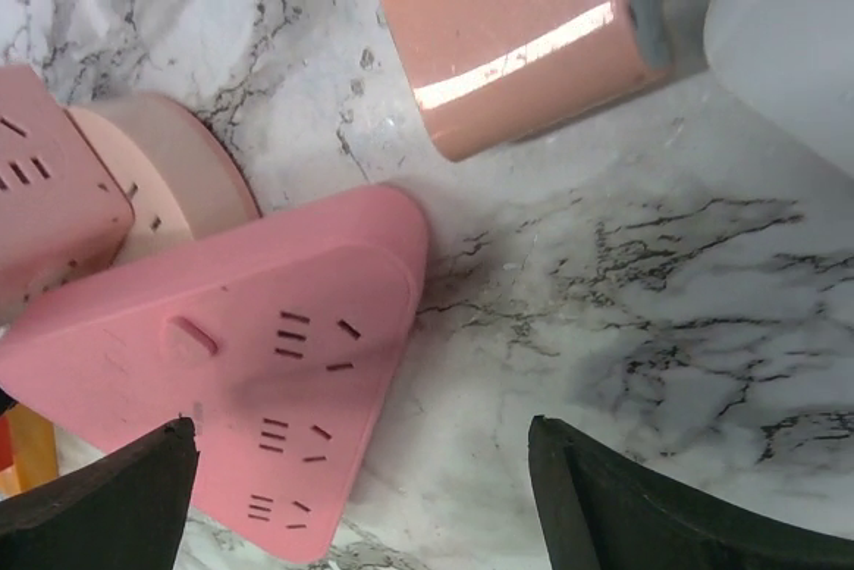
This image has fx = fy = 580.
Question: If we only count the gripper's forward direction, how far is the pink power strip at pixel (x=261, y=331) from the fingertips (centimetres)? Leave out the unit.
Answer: 1.9

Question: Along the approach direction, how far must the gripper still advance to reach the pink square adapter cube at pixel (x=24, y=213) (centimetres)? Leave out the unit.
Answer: 5.7

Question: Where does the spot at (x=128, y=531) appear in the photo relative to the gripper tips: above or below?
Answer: below

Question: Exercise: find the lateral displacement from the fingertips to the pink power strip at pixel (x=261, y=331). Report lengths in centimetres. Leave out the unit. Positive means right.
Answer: -2.7

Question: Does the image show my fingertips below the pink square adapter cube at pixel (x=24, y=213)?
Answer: yes

